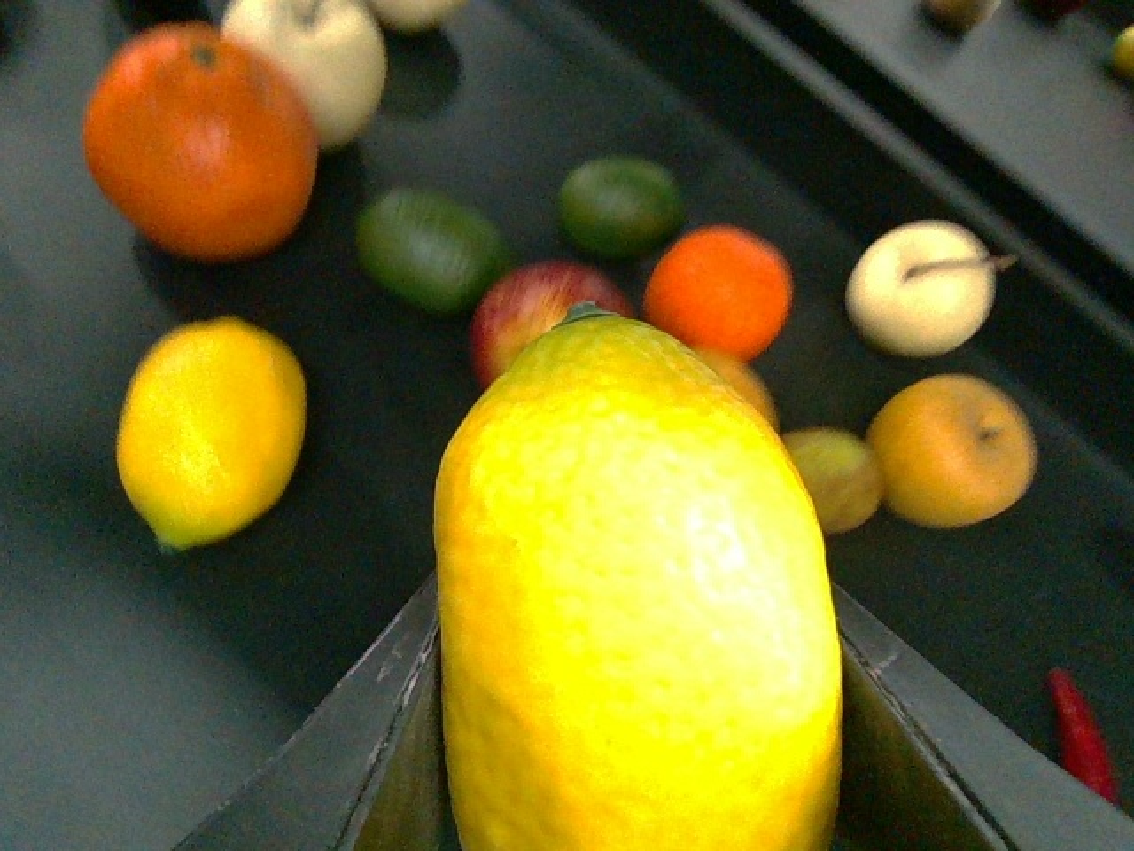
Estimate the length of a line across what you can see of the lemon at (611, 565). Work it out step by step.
Actual span ≈ 4.4 cm
Endpoints: (436, 565), (824, 565)
Span in the image = 824 - 436 = 388 px
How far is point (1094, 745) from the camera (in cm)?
37.2
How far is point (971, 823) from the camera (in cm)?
6.1
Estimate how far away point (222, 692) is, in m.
0.263
